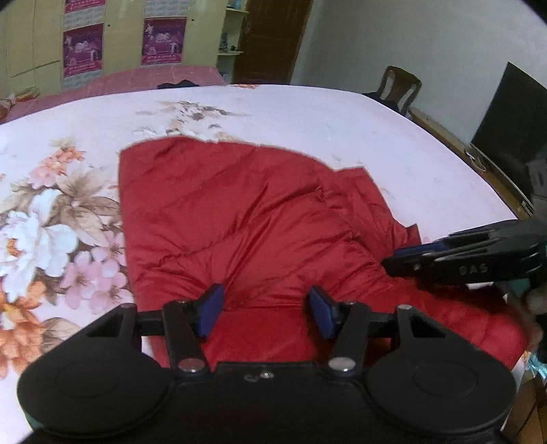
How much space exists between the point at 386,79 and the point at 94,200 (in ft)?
8.002

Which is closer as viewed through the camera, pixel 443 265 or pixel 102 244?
pixel 443 265

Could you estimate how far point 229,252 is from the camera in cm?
14.2

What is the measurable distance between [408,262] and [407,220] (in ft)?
0.560

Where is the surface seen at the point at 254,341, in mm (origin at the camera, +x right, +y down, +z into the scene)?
(-8, 54, 123)

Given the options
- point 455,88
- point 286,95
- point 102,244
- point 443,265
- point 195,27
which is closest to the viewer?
point 443,265

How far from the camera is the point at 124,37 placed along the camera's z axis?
56.39 inches

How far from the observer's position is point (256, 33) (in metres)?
2.237

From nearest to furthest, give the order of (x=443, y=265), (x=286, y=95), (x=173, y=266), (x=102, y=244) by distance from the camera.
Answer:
(x=173, y=266) → (x=443, y=265) → (x=102, y=244) → (x=286, y=95)

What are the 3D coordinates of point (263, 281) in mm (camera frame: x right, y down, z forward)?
(-4, 26, 141)

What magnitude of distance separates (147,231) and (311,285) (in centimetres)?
10.3

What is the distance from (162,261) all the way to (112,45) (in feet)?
8.094

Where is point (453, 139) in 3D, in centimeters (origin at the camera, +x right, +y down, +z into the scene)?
(128.7, -67.6, 137.3)

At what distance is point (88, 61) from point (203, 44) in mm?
1090

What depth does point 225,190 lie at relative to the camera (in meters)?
0.158

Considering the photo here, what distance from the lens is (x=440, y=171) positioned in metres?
0.525

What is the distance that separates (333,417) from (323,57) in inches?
126.35

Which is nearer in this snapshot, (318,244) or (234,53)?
(318,244)

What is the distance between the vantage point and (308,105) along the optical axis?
1.889 feet

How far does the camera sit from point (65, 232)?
0.192 meters

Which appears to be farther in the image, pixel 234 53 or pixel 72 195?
pixel 234 53

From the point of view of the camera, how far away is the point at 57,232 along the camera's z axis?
0.189m

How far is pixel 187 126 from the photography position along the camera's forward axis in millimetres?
374
